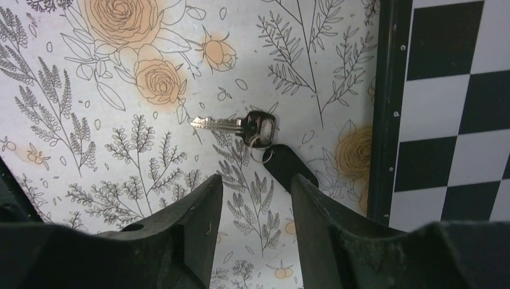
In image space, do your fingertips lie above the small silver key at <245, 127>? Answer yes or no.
No.
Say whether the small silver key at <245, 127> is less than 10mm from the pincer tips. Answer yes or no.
No.
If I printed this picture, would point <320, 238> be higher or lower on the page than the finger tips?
Lower.
